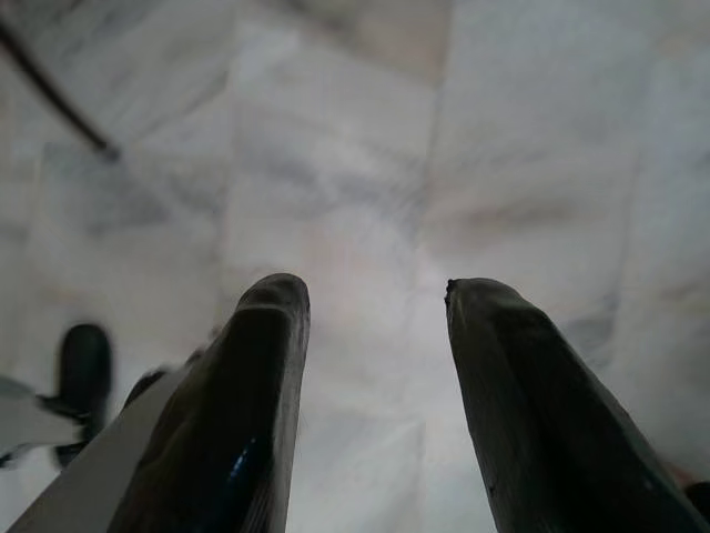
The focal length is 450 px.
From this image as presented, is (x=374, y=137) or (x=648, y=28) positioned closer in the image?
(x=374, y=137)

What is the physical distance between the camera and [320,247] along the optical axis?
25.39 inches

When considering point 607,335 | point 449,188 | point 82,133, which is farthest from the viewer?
point 607,335

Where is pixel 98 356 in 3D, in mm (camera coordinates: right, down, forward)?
(-346, 128, 603)

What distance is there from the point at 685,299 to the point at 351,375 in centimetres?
64.2

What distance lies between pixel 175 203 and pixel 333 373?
328mm

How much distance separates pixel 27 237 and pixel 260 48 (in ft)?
1.368

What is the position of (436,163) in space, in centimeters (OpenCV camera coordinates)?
(11.8, -14.3, 65.6)

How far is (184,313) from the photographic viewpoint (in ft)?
2.075

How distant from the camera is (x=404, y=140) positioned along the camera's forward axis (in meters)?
0.652

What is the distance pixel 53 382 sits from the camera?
2.021ft

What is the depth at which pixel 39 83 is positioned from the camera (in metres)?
0.498

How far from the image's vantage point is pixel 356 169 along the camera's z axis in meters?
0.648

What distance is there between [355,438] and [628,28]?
861 mm

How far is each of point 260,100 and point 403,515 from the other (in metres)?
0.633

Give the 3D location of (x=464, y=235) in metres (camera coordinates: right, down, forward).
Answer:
(0.160, -0.038, 0.660)

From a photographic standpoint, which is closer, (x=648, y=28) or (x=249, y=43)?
(x=249, y=43)

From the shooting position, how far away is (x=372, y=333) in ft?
2.134

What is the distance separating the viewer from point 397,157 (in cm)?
65.2

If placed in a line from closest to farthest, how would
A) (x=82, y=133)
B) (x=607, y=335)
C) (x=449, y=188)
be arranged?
(x=82, y=133)
(x=449, y=188)
(x=607, y=335)

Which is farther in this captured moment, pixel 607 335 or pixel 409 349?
pixel 607 335

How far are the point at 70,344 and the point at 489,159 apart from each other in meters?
0.639

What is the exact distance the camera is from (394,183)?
2.138 ft
